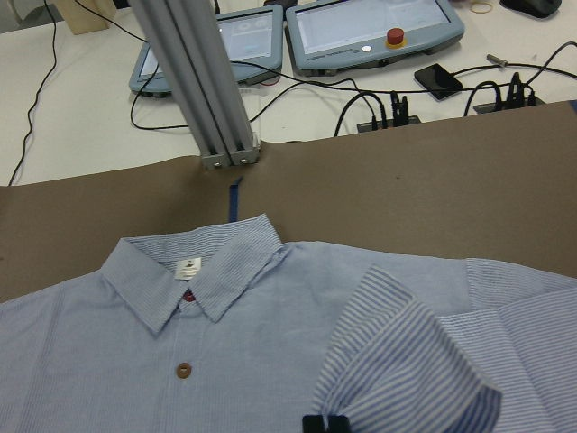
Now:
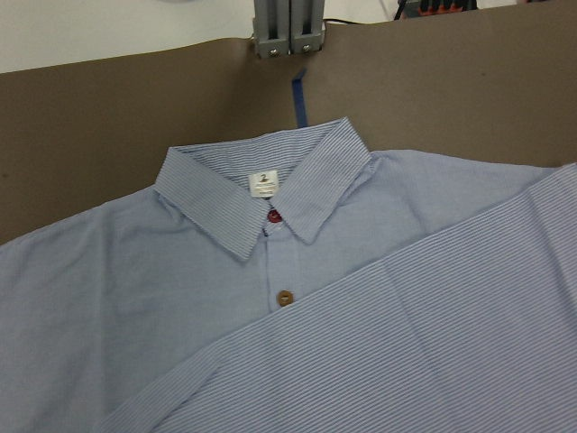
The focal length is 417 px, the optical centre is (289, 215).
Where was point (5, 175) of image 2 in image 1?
[0, 258]
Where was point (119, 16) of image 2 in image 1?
[134, 143]
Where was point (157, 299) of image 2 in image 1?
[79, 364]
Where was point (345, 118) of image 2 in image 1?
[264, 214]
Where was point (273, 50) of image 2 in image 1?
[216, 163]
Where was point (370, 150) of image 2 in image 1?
[283, 241]
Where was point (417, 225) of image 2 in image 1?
[315, 307]
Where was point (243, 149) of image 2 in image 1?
[178, 240]
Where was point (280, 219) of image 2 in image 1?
[194, 299]
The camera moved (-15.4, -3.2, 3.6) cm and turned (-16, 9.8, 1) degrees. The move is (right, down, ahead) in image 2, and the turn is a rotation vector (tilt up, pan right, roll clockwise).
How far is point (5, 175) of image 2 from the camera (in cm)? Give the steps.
Match in image 1: (0, 258)
Lens distortion: small
With the camera's turn undone = (0, 258) rotated by (16, -9.8, -1) degrees = (-125, 145)
Parallax in x = -125 - 5 = -130 px
Pixels from centre = -125 - 289 = -414 px
Depth = (focal length × move right - pixels from centre × move ahead) / parallax = (417 × (-15.4) - (-414) × 3.6) / (-130) = (-6421.8 - (-1490.4)) / (-130) = -4931.4 / (-130) = 37.9 cm
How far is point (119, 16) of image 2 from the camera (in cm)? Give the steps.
Match in image 1: (134, 143)
Lens distortion: small
With the camera's turn undone = (134, 143) rotated by (16, -9.8, -1) degrees = (22, 4)
Parallax in x = 22 - 119 = -97 px
Pixels from centre = 22 - 289 = -267 px
Depth = (focal length × move right - pixels from centre × move ahead) / parallax = (417 × (-15.4) - (-267) × 3.6) / (-97) = (-6421.8 - (-961.2)) / (-97) = -5460.6 / (-97) = 56.3 cm
